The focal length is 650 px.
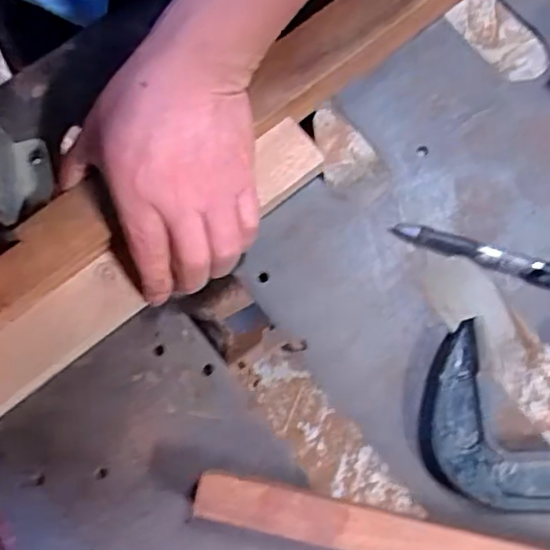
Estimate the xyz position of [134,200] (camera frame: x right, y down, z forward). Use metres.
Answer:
(-0.078, -0.041, 0.359)

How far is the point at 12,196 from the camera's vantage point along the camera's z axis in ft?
1.424

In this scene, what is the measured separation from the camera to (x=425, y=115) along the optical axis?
1.471ft

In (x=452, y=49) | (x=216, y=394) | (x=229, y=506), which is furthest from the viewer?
(x=452, y=49)

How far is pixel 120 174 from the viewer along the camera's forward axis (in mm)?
357

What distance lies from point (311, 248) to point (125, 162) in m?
0.135

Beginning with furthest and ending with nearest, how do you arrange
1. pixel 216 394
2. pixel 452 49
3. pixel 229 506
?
pixel 452 49 → pixel 216 394 → pixel 229 506

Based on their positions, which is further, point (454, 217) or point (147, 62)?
point (454, 217)

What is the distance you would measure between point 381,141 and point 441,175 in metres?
0.047

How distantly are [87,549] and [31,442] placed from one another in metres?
0.073

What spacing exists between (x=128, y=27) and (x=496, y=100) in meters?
0.266

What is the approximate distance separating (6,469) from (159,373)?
0.109 metres

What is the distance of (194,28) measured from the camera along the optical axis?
0.351 metres

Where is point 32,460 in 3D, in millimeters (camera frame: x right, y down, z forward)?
(-150, 115, 397)

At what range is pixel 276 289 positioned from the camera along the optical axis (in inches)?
16.61

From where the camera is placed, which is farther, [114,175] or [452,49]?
[452,49]

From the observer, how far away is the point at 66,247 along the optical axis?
1.258 feet

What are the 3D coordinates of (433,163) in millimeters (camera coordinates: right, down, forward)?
(107, -75, 440)

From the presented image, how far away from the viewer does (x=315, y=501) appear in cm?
35.6

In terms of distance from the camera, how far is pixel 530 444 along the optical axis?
0.388 m

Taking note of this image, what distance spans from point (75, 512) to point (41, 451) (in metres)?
0.042

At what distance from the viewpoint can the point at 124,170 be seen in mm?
356

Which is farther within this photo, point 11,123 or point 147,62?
point 11,123
